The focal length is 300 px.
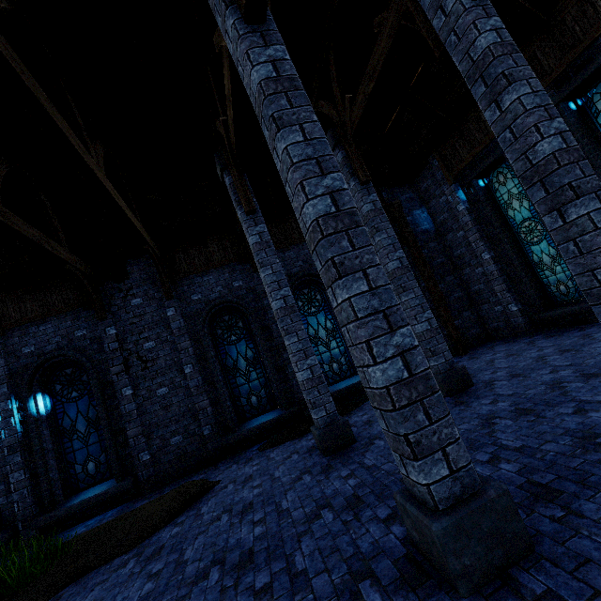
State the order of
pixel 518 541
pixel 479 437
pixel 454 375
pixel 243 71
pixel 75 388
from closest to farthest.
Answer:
pixel 518 541
pixel 243 71
pixel 479 437
pixel 454 375
pixel 75 388

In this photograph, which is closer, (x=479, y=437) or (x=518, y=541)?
(x=518, y=541)

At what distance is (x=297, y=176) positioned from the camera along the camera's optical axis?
2.92 m

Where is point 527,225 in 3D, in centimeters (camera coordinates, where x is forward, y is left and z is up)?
(926, -699, 230)

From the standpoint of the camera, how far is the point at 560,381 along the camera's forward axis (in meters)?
5.27

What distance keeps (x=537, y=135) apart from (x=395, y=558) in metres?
4.85

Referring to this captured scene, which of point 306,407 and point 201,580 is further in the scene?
point 306,407

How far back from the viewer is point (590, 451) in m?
3.21

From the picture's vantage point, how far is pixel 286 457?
693cm

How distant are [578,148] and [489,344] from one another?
8.73 meters

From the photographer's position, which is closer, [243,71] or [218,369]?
[243,71]

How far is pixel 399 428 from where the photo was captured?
2498 millimetres

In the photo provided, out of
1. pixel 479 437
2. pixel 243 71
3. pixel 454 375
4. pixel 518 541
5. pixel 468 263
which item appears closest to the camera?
pixel 518 541

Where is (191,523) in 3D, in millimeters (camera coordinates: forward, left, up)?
(5348, 1947, -3969)

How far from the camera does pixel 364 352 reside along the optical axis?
104 inches

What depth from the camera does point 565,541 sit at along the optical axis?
90.9 inches

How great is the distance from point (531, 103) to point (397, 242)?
4.01 m

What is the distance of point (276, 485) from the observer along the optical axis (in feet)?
18.2

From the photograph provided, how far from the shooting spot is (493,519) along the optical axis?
230 cm

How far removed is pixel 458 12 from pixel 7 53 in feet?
18.9

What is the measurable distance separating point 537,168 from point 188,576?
6679 millimetres

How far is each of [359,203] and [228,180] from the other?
3.33 meters

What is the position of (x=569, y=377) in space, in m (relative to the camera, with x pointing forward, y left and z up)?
(5.31, -4.75, -1.35)
